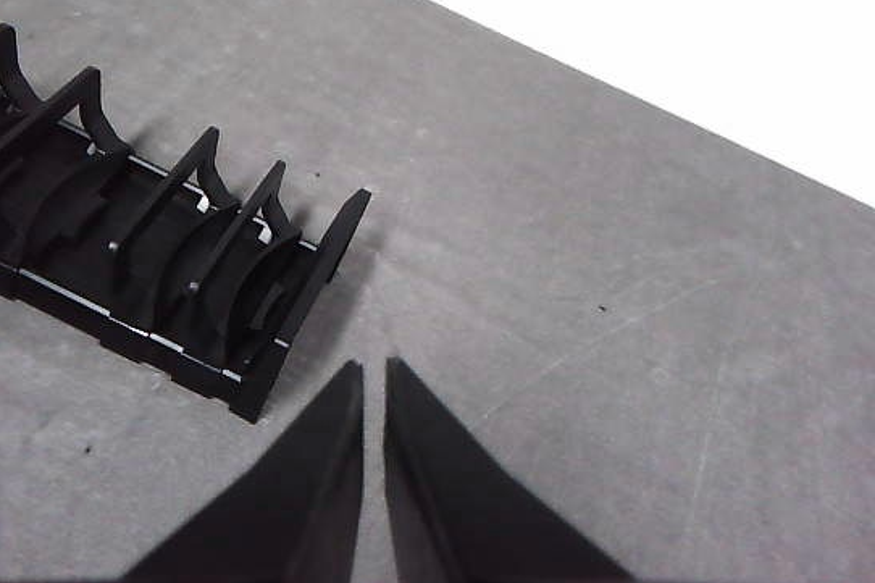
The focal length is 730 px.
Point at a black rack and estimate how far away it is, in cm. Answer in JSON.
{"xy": [209, 262], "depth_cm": 36.1}
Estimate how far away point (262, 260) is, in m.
0.404
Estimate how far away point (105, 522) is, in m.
0.335
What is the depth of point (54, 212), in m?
0.395
